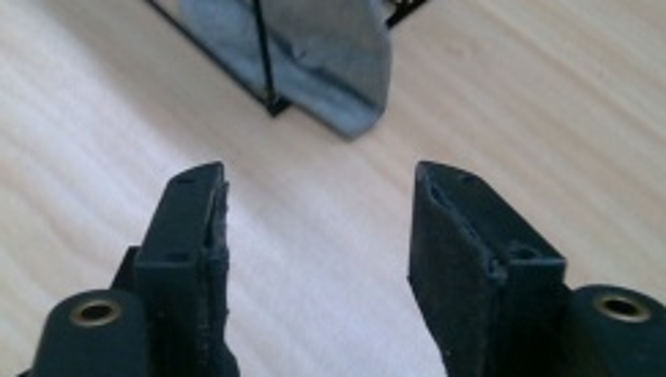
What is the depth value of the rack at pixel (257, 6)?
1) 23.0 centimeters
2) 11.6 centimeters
1) 23.0 centimeters

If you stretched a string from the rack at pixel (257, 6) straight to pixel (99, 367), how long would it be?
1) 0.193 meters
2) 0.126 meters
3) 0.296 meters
1) 0.193 meters

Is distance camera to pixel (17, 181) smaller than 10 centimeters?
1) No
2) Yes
1) No

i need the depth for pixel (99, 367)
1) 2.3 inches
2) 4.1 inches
1) 2.3 inches

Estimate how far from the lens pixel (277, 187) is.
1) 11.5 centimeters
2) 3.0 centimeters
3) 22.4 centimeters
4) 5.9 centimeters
3) 22.4 centimeters

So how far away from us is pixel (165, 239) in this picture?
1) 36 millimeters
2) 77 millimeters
2) 77 millimeters

